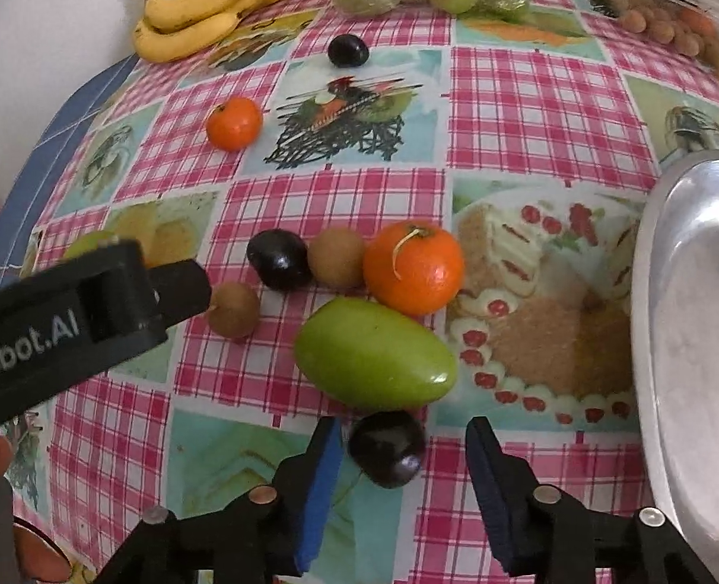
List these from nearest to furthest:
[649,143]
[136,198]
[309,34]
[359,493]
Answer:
[359,493], [649,143], [136,198], [309,34]

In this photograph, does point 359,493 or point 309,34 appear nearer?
point 359,493

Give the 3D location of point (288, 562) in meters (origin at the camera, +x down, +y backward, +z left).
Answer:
(0.054, -0.058, 0.016)

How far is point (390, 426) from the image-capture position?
0.382 ft

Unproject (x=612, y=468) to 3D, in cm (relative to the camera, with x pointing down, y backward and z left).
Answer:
(6.8, -10.4, -9.8)

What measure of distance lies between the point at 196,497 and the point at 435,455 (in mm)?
112

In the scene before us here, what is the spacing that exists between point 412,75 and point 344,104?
49 mm

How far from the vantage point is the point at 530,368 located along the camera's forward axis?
12.8 cm

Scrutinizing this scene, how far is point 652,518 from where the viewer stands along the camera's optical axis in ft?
0.162

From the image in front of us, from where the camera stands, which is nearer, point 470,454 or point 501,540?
point 501,540

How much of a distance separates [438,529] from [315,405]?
0.070 meters

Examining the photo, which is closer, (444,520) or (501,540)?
(501,540)

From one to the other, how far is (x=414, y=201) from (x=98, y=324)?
147 millimetres

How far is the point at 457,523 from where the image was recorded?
0.367 feet

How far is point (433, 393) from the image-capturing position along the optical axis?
11.2cm

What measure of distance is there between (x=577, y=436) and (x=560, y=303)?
5.6 centimetres

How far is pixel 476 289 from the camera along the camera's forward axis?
14.6 centimetres

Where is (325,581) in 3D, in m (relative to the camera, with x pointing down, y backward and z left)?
(0.115, -0.111, 0.017)

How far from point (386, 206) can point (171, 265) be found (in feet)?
0.336

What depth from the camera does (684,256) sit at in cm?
12.6

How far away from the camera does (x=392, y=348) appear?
0.113m

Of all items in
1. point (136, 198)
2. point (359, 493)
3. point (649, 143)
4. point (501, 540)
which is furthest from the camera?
point (136, 198)

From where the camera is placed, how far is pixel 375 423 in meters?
0.118
